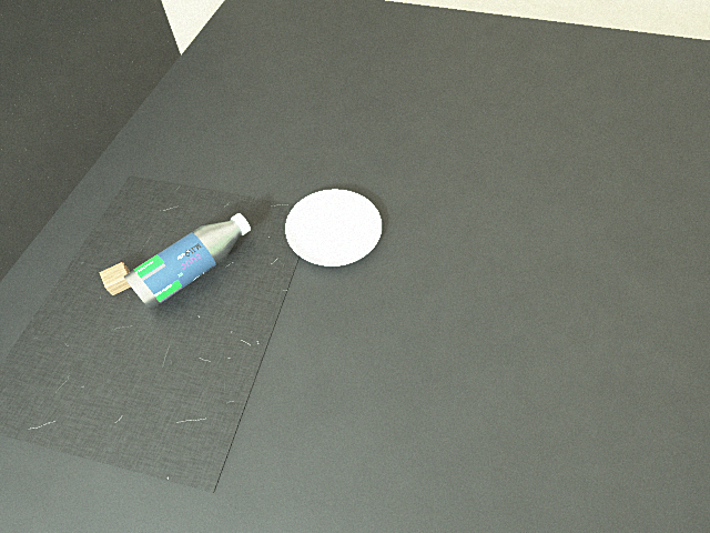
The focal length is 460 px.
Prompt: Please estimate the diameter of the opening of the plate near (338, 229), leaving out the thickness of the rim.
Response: About 138 millimeters.

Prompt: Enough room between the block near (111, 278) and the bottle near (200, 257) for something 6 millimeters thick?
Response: Yes.

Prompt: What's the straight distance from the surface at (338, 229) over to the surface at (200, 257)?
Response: About 202 millimeters.

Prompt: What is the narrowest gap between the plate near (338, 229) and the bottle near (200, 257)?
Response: About 50 millimeters.

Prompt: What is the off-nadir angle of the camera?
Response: About 33 degrees.

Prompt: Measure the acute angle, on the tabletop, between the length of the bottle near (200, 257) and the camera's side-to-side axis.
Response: About 43 degrees.

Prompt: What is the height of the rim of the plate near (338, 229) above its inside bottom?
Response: About 10 millimeters.

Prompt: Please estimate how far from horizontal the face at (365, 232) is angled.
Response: About 0 degrees.

